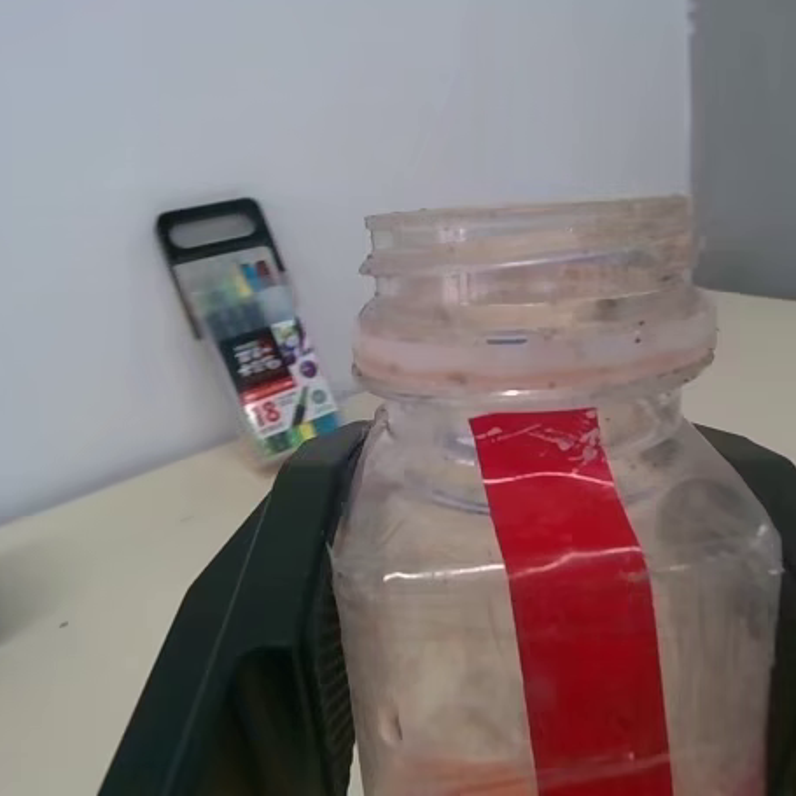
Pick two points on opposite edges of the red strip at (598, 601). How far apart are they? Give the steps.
True span ≈ 1.2 cm
Endpoints: (515, 617), (649, 592)
Span in pixels = √((649 − 515)² + (617 − 592)²) = 136 px
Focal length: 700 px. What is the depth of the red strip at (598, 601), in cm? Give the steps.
Depth = focal length × true span ÷ span in pixels = 700 × 1.2 ÷ 136 = 6.2 cm
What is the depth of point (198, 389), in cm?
54.5
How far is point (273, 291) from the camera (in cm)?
52.3
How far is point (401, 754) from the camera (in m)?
0.07
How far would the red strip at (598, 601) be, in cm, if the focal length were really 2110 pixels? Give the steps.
Depth = focal length × true span ÷ span in pixels = 2110 × 1.2 ÷ 136 = 18.6 cm
